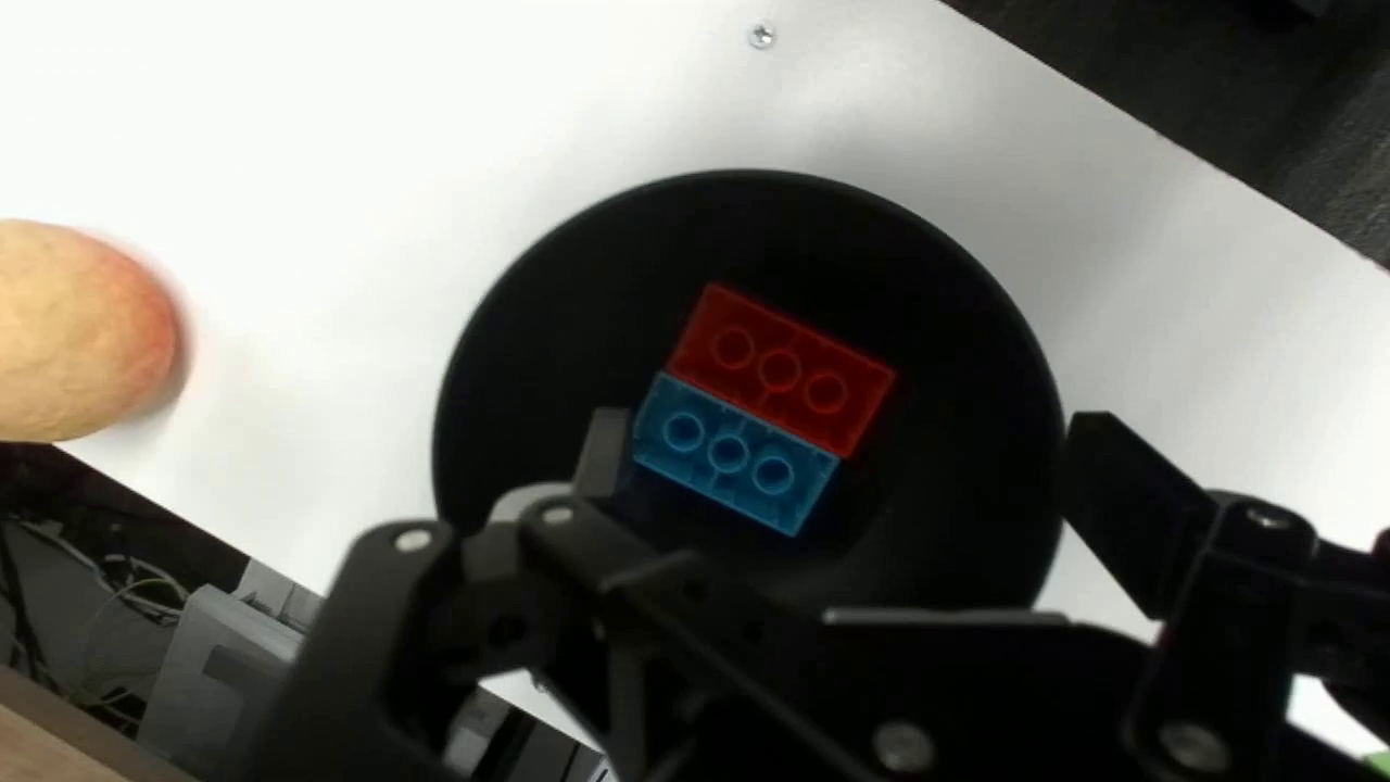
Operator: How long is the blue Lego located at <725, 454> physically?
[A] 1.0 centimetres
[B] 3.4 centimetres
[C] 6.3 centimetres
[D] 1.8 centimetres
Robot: [C]
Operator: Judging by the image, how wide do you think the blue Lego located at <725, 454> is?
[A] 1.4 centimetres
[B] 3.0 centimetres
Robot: [B]
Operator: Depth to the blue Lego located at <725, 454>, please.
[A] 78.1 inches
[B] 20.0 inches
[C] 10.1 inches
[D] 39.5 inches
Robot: [C]
